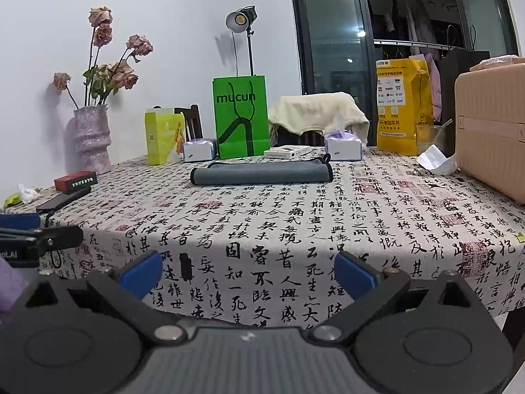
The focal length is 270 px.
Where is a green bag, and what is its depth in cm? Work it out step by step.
Location: (241, 118)
Endpoints: (214, 118), (267, 114)
Size in pixels = √((267 - 214)² + (118 - 114)²) = 53 px
Physical size ≈ 17.0 cm
Distance from the camera = focal length × physical size / size in pixels = 270 × 17.0 / 53 = 86.6 cm
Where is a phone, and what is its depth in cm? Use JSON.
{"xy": [61, 200], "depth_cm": 50.8}
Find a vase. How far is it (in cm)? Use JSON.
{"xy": [92, 126], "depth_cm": 76.7}
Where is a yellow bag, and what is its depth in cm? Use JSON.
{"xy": [404, 95], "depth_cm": 69.6}
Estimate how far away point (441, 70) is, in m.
0.661
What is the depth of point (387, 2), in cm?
255.4
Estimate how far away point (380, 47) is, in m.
2.534
